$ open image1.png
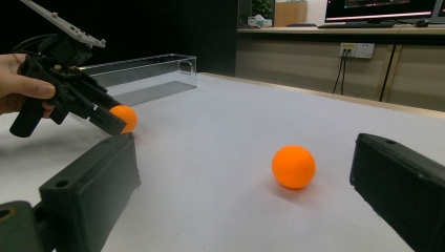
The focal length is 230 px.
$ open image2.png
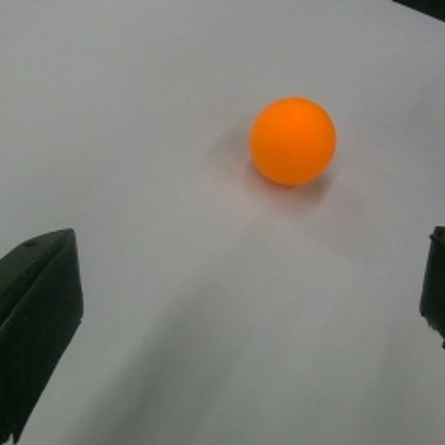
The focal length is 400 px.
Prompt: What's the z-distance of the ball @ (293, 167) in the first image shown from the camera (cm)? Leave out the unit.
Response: 19.6

